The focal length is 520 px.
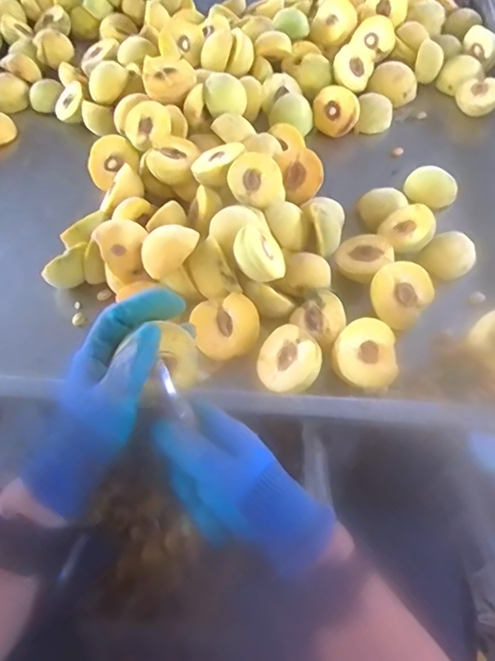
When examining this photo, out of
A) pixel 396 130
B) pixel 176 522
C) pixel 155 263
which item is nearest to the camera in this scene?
pixel 155 263

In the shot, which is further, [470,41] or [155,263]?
[470,41]

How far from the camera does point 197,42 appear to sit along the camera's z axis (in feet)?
2.697

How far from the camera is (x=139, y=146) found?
2.380 feet

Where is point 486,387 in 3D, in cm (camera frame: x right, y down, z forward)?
(24.2, 5.8, 52.8)

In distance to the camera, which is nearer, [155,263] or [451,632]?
[155,263]

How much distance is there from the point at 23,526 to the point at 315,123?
0.676m

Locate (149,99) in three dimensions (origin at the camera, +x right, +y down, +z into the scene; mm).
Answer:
(-140, -329, 747)

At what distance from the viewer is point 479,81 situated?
31.27 inches

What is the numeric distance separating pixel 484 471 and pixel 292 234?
350mm

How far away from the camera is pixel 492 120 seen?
30.85 inches

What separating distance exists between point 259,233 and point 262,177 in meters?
0.096

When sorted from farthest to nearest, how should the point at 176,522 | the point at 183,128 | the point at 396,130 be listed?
1. the point at 396,130
2. the point at 183,128
3. the point at 176,522

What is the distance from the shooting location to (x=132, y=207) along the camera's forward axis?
0.641m

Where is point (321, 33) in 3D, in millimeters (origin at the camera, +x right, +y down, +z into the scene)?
(122, -493, 870)

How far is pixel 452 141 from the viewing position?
78.9cm

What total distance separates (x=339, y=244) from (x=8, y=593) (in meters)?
0.482

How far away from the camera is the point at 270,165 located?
627mm

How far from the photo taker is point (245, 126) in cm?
71.9

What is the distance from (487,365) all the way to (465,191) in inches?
12.15

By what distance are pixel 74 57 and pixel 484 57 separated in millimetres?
692

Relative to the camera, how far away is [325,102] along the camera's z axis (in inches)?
30.89

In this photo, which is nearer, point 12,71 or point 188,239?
point 188,239
